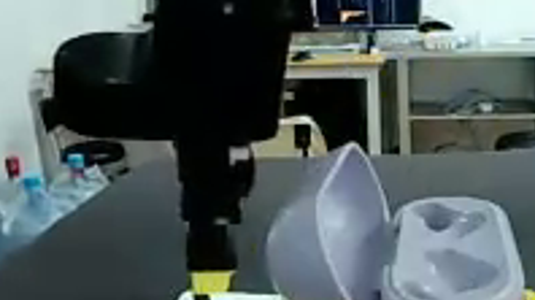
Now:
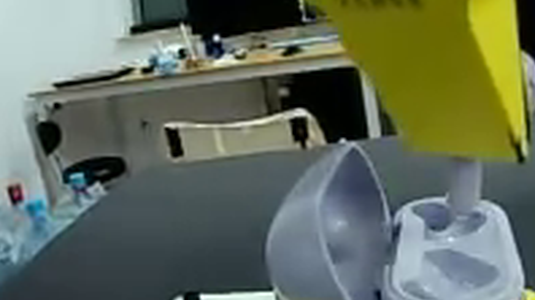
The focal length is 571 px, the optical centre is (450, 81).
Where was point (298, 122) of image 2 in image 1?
[301, 130]
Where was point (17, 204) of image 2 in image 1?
[14, 176]
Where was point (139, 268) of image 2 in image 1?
[143, 261]
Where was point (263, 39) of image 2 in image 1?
hidden
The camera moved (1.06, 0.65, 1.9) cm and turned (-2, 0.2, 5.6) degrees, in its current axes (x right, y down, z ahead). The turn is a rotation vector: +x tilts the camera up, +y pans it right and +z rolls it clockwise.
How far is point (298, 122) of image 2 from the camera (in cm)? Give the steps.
In image 1: (301, 130)
Lens distortion: small
Without the rotation = (301, 130) rotated by (2, -0.2, -5.6) degrees = (304, 124)
Disparity in x = 304 - 298 = 6 px, too small to triangulate
Depth: about 146.9 cm
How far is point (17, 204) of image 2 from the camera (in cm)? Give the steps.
In image 1: (14, 176)
Lens distortion: too large to triangulate
Depth: about 145.7 cm
